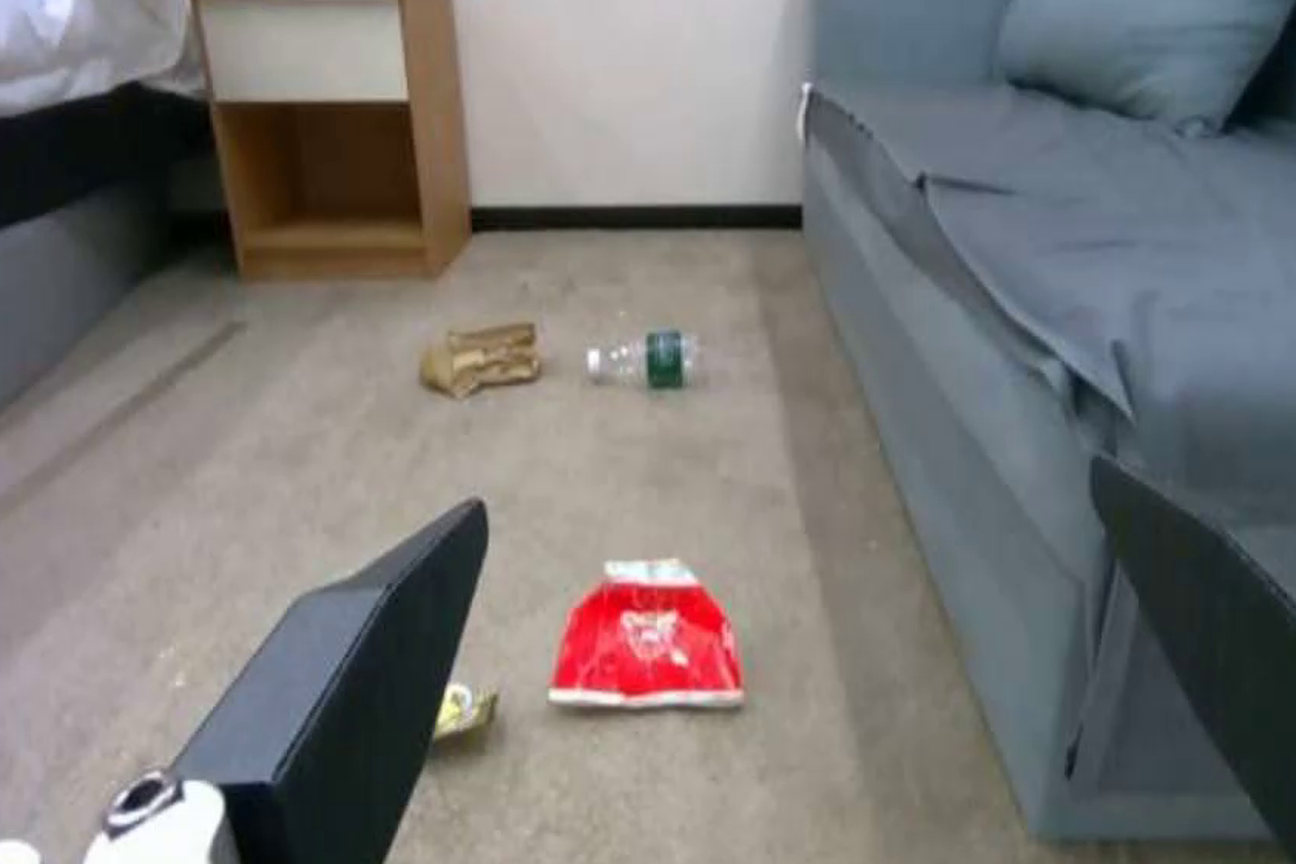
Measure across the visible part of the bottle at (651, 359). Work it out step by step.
Physical size: about 17.4 cm
Edges: (587, 359), (699, 359)
Apparent size = 699 - 587 = 112 px
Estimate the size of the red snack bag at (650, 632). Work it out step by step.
Physical size: about 15.1 cm
Edges: (564, 634), (732, 632)
Apparent size = sqrt((732 - 564)^2 + (634 - 632)^2) = 168 px
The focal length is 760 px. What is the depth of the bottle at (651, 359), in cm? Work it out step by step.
Distance from the camera = focal length * physical size / apparent size = 760 * 17.4 / 112 = 118.1 cm
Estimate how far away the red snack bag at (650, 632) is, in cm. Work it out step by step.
Distance from the camera = focal length * physical size / apparent size = 760 * 15.1 / 168 = 68.3 cm
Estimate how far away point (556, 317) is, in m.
1.423
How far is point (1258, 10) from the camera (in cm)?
101.9
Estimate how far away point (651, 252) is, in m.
1.747
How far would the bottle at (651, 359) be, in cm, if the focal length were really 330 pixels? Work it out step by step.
Distance from the camera = focal length * physical size / apparent size = 330 * 17.4 / 112 = 51.3 cm
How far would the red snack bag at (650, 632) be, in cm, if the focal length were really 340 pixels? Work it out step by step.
Distance from the camera = focal length * physical size / apparent size = 340 * 15.1 / 168 = 30.6 cm
